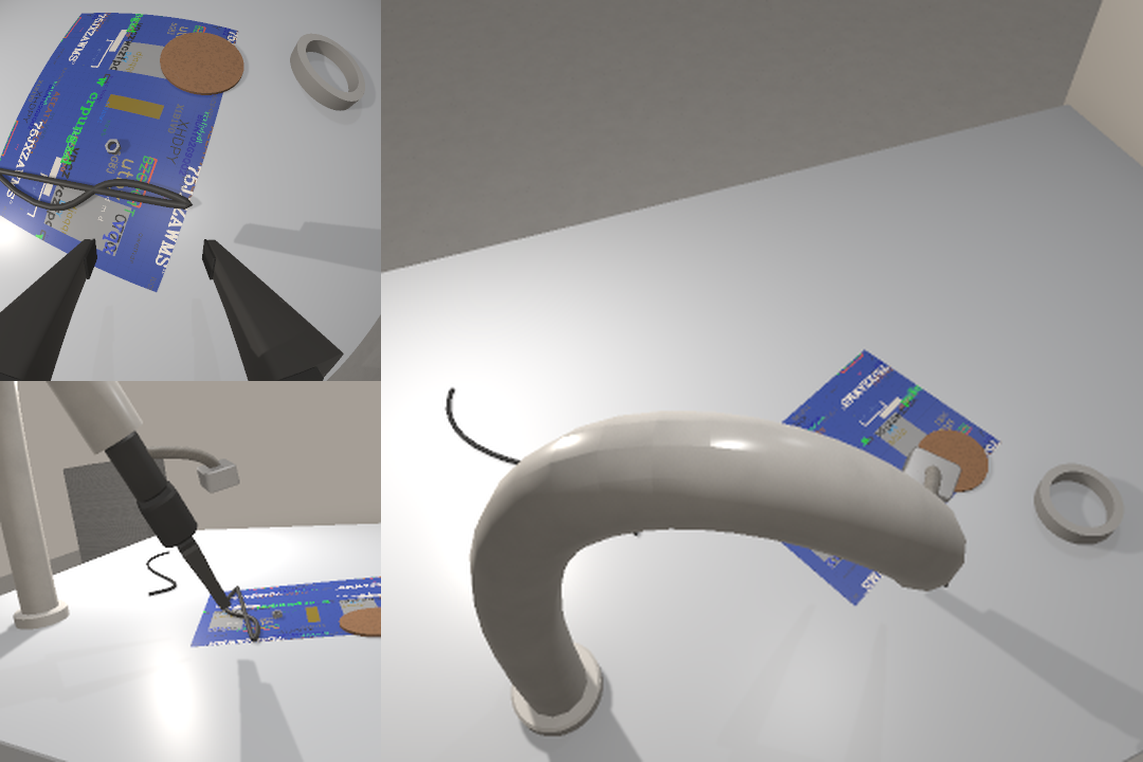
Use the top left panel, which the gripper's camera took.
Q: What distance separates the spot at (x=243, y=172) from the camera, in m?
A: 0.202 metres
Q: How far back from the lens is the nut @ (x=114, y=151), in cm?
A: 19.4 centimetres
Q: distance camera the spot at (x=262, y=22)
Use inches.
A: 9.2 inches
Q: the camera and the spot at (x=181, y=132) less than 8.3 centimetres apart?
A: No
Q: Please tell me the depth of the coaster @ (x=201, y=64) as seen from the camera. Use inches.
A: 8.4 inches
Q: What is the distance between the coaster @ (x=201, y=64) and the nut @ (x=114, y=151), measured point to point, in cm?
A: 13.0 centimetres
